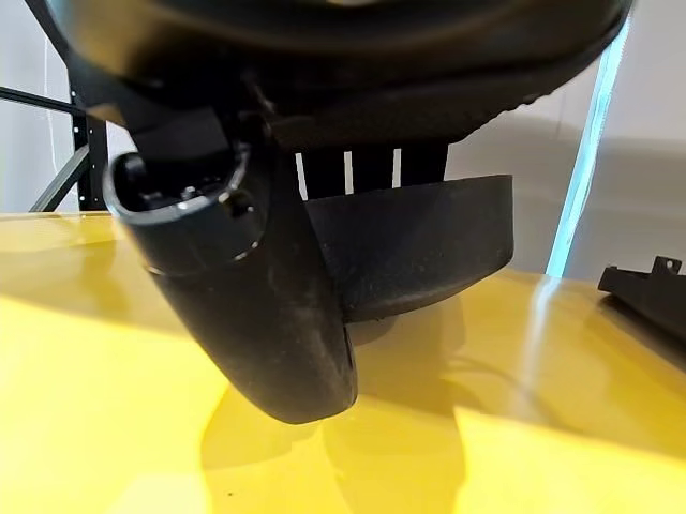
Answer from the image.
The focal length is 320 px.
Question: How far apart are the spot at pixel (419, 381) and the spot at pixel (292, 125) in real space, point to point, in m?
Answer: Approximately 0.109 metres

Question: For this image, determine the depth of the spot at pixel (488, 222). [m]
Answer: Approximately 0.107 metres

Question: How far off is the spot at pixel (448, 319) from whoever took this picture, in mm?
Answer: Approximately 201 millimetres

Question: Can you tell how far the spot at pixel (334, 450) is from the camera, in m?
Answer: Approximately 0.093 metres

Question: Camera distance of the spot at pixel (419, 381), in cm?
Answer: Approximately 13.1 centimetres

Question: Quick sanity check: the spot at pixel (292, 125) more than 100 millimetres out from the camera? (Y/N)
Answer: N

